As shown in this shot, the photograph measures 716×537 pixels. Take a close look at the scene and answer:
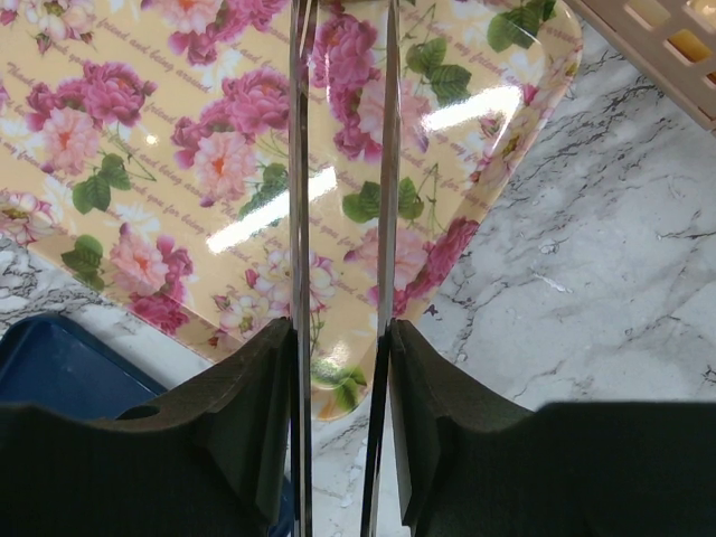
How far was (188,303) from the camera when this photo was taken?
0.226 m

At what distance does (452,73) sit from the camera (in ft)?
0.629

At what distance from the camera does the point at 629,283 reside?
20.3 cm

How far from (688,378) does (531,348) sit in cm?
7.5

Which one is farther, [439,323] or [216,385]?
[439,323]

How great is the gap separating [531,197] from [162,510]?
0.190m

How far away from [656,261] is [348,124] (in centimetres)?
15.5

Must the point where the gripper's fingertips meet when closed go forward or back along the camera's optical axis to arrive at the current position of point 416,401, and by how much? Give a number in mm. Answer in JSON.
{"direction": "back", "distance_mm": 69}

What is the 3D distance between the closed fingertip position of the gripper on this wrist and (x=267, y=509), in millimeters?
62

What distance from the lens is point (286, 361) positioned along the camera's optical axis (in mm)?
125

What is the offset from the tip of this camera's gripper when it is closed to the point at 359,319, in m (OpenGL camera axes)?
(0.006, -0.004, -0.067)

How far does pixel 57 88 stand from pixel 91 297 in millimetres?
105

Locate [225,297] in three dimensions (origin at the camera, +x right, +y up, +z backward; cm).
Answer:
(-6.9, -1.2, -22.2)

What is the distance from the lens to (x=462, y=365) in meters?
0.219

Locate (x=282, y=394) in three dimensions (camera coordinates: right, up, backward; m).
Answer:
(-0.022, -0.033, -0.120)

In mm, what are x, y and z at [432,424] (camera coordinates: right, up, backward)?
(10, -22, -64)

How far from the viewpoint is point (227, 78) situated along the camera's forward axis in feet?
0.660

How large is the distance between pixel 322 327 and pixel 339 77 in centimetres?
11.7

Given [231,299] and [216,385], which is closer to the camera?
[216,385]

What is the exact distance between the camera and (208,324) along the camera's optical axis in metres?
0.225

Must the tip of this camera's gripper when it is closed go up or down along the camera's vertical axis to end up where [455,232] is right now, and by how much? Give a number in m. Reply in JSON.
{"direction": "up", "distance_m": 0.037}

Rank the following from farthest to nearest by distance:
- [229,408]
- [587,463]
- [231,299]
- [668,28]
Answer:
[231,299]
[668,28]
[229,408]
[587,463]

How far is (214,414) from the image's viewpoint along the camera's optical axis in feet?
0.228

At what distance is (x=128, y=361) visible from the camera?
0.778 feet

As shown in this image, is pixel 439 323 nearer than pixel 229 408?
No

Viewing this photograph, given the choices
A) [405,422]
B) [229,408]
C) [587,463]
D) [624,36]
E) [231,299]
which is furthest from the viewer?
[231,299]

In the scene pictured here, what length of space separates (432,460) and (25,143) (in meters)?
0.256
